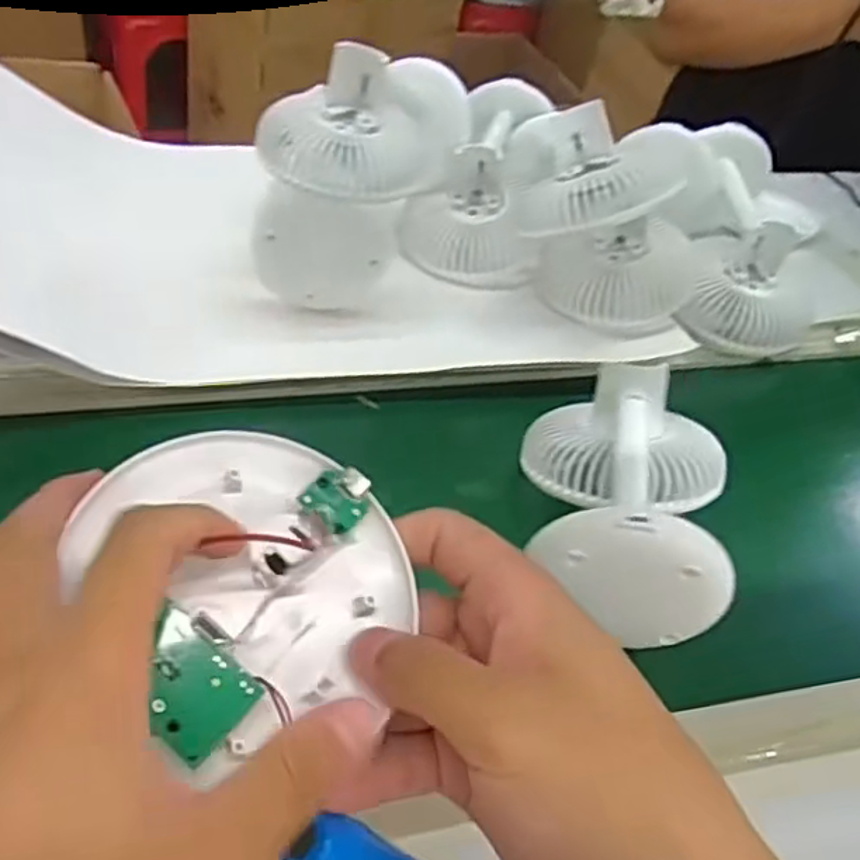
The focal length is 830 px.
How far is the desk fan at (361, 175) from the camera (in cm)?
64.2
